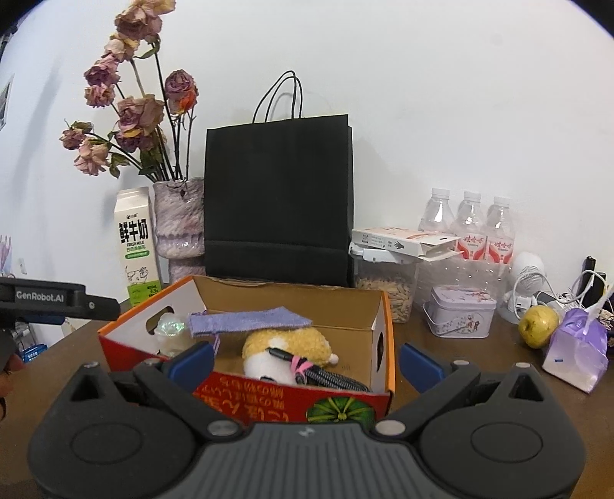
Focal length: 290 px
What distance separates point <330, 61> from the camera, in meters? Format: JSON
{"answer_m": 0.427}
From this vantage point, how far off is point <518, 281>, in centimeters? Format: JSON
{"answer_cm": 39.7}
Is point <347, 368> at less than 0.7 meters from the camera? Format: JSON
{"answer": true}
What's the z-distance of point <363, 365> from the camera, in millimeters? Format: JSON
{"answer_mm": 349}
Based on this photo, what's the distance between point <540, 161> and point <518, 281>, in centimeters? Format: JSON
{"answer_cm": 25.2}
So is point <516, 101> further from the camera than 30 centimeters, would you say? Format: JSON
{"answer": true}
